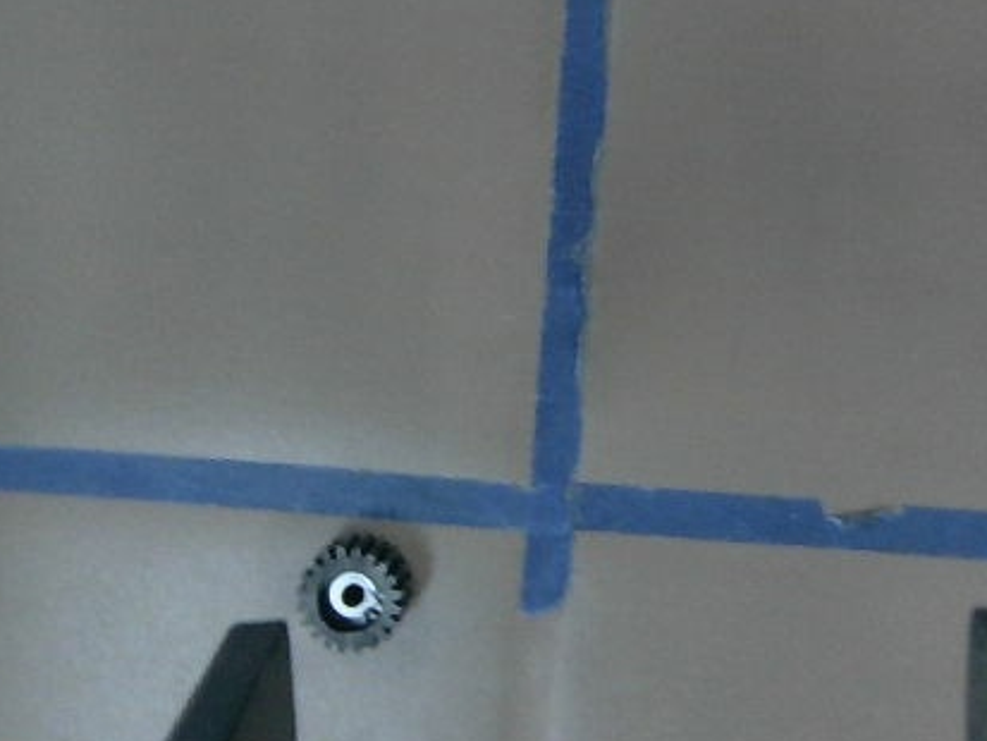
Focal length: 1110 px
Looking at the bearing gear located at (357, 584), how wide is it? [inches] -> 1.0 in
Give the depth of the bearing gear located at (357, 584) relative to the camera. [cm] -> 23.0 cm
